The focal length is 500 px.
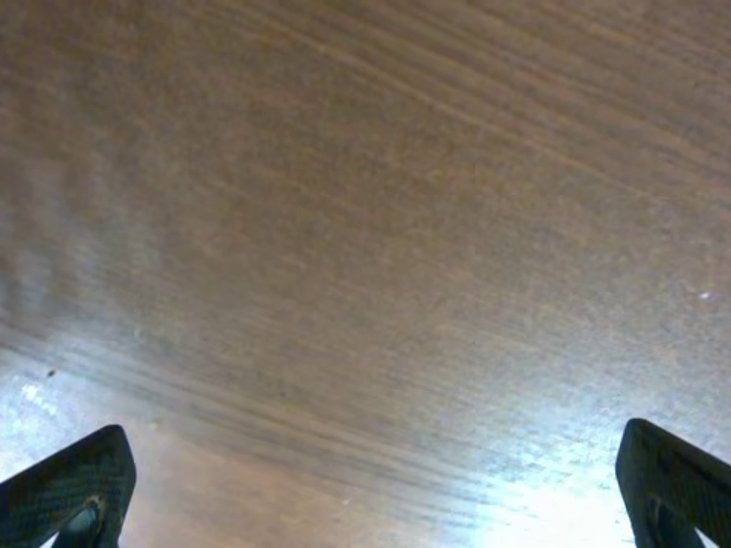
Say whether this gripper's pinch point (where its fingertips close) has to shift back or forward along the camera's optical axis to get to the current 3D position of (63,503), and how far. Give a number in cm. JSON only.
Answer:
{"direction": "back", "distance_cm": 1.9}

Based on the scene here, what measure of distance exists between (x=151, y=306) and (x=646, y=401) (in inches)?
8.37

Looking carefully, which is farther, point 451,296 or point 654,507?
point 451,296

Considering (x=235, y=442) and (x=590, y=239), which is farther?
(x=235, y=442)

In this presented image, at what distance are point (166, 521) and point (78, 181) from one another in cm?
16.8

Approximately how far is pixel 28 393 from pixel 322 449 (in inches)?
5.59

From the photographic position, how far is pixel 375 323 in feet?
0.672

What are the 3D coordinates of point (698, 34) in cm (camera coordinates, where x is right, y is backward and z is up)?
(11.2, -16.2, 8.1)

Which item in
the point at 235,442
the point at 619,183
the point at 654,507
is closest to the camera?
the point at 654,507

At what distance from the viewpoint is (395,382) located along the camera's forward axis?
21.1cm

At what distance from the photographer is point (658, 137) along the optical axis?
172 mm

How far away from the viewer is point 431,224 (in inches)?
7.52

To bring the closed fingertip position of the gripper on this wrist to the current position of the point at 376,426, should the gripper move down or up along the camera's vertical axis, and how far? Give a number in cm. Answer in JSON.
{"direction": "down", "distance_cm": 3.4}

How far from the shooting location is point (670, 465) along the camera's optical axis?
0.256ft

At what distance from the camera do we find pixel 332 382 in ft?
0.704

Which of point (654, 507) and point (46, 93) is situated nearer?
point (654, 507)

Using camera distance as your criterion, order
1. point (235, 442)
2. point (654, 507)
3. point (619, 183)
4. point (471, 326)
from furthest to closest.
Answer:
1. point (235, 442)
2. point (471, 326)
3. point (619, 183)
4. point (654, 507)

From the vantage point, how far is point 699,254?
181 millimetres

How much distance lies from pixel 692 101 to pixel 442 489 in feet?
0.608

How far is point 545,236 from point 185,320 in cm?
15.3

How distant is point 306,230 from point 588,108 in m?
0.113

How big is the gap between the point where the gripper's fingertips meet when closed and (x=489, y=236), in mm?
116

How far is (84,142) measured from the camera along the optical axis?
199 millimetres

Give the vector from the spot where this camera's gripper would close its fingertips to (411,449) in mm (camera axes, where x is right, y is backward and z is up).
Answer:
(19, -124, -44)

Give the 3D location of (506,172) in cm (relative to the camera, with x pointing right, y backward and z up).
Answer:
(5.2, -18.2, 3.8)

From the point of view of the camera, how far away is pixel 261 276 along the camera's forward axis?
20.5 cm

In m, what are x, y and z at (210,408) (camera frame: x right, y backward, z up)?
(-0.070, -0.226, -0.061)
